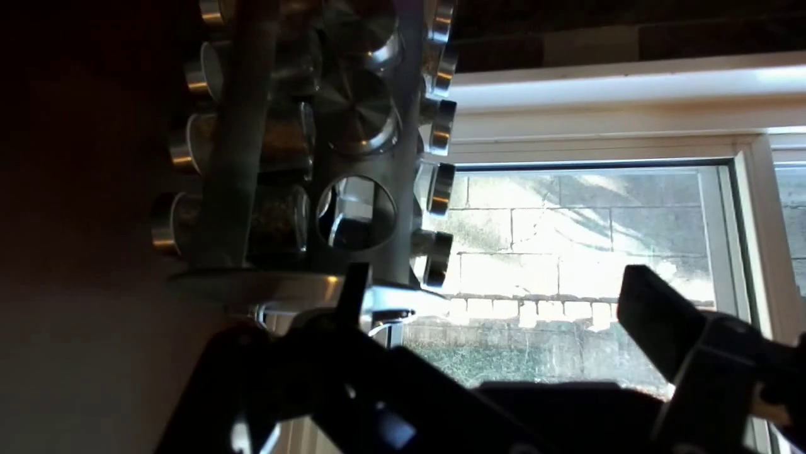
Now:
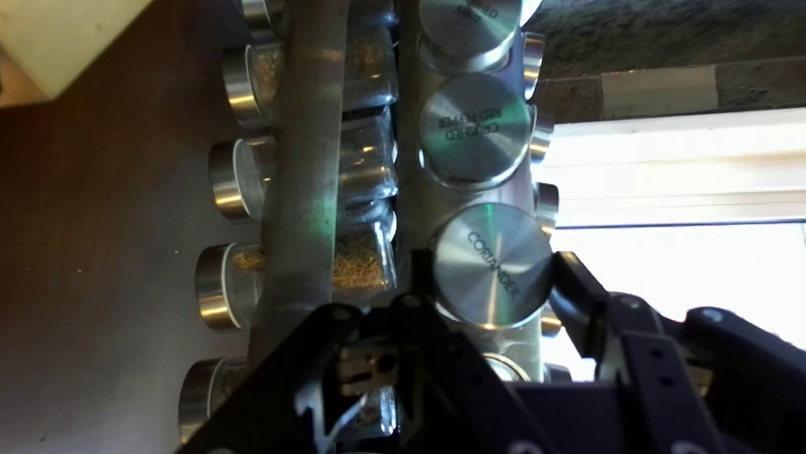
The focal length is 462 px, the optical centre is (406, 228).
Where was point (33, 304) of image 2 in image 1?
[66, 137]
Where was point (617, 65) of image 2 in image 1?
[556, 23]
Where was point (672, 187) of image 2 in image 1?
[600, 130]
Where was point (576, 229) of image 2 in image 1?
[521, 168]
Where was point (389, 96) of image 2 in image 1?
out of view
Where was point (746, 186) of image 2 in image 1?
[662, 130]
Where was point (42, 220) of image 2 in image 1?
[76, 78]
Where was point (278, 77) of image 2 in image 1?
out of view
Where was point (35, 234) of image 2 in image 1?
[70, 87]
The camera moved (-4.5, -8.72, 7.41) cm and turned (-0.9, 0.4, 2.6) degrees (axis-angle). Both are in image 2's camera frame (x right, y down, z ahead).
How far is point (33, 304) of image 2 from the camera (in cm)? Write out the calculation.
Match in image 1: (66, 137)
Lens distortion: small
Corrected for the turn = (66, 137) rotated by (0.9, -0.4, -2.6) degrees = (56, 145)
Shift in y = 145 − 304 = -159 px
Pixels from centre = 145 − 228 = -83 px
Depth = (focal length × move down − pixels from centre × move ahead) / shift = (462 × (-8.72) − (-83) × 7.41) / (-159) = (-4028.64 − (-615.03)) / (-159) = -3413.61 / (-159) = 21.5 cm
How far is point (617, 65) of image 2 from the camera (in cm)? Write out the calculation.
Match in image 1: (556, 23)
Lens distortion: small
Corrected for the turn = (556, 23) rotated by (0.9, -0.4, -2.6) degrees = (544, 8)
Shift in x = 544 − 617 = -73 px
Pixels from centre = 544 − 406 = 138 px
Depth = (focal length × move right − pixels from centre × move ahead) / shift = (462 × (-4.5) − 138 × 7.41) / (-73) = (-2079 − 1022.58) / (-73) = -3101.58 / (-73) = 42.5 cm
